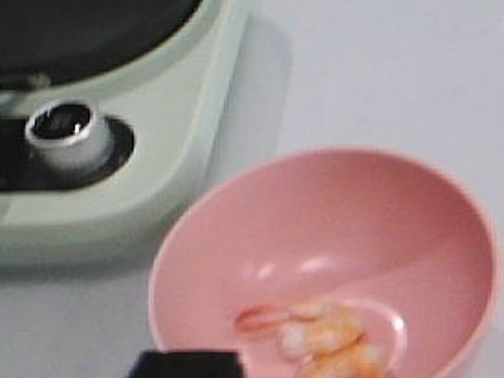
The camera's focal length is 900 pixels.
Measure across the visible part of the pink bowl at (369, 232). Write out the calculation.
Physical span ≈ 12.9 cm
Edge pixels: (149, 289), (495, 289)
Apparent span = 495 − 149 = 346 px
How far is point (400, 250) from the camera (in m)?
0.390
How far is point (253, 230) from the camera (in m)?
0.381
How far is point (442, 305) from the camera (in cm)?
36.7
